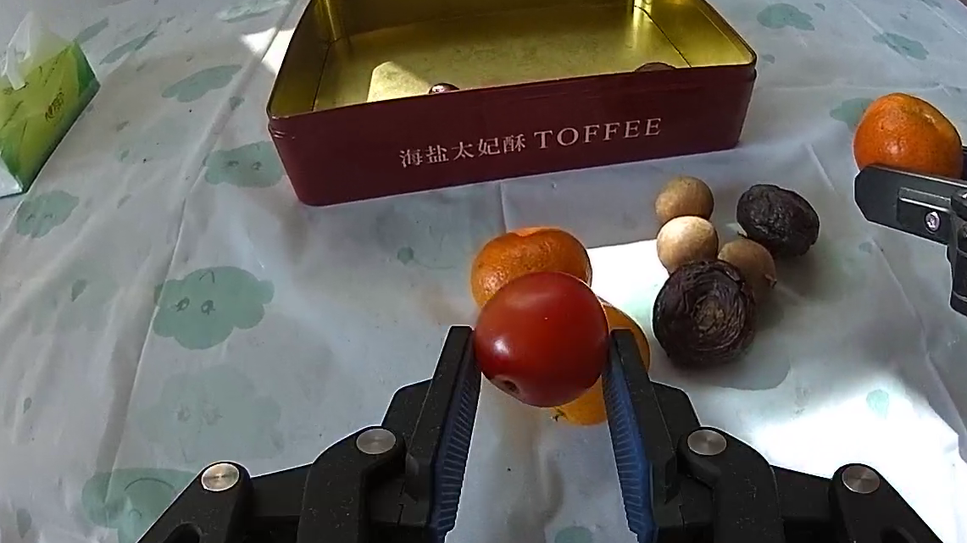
In this photo, which way should my eyes move to go from the red tomato @ 542,330 to the small dark purple fruit @ 703,307, right or left? Answer in JSON. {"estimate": "right"}
Placing cropped thumbnails of the red tomato @ 542,330 and the small dark purple fruit @ 703,307 side by side in their original left-to-right order, which would be at the right end, the red tomato @ 542,330 or the small dark purple fruit @ 703,307? Answer in JSON. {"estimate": "the small dark purple fruit"}
